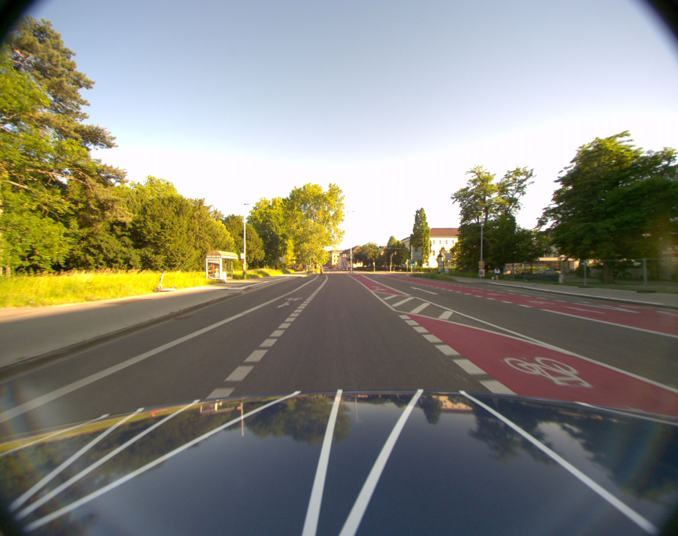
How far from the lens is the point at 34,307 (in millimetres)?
8849

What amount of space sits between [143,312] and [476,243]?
42508mm

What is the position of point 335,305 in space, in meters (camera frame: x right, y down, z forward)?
(-0.21, 1.49, 10.19)

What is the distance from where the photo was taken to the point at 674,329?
21.3 ft

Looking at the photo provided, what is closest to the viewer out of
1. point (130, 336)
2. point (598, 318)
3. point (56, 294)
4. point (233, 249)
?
point (130, 336)

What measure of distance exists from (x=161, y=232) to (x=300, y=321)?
4787 cm

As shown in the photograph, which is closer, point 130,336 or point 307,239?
point 130,336

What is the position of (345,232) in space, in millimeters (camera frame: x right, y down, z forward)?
(1647, -12499, 78450)

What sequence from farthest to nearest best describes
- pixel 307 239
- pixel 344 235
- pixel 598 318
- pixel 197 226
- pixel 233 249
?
1. pixel 344 235
2. pixel 307 239
3. pixel 233 249
4. pixel 197 226
5. pixel 598 318

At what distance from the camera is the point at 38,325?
6.65 metres

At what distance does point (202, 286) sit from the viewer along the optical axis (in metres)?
17.9

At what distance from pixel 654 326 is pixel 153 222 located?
181ft

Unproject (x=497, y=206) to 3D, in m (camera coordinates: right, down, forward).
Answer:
(24.15, -9.79, 36.49)

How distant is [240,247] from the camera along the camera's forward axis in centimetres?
6225

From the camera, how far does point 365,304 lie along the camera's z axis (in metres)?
10.2

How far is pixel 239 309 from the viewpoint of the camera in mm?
9700

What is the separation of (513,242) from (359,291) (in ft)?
84.1

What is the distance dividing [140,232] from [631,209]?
6957 centimetres

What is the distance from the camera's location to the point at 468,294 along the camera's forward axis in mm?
14195

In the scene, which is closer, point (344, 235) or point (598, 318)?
point (598, 318)

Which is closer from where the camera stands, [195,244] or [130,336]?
[130,336]

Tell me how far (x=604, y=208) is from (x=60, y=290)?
133 feet

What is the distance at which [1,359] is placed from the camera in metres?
4.30
